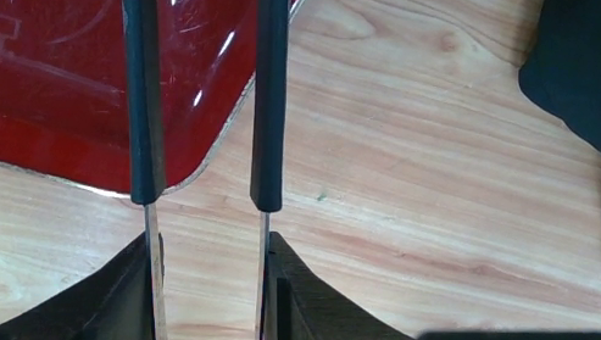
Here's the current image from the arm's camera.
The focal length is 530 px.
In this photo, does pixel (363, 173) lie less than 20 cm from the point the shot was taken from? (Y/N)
N
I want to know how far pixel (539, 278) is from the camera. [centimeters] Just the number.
33.9
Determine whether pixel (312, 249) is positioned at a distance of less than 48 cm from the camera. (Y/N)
Y
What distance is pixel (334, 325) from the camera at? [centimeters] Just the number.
8.2
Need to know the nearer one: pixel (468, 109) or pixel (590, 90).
pixel (590, 90)
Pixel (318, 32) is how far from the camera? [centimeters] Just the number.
19.8
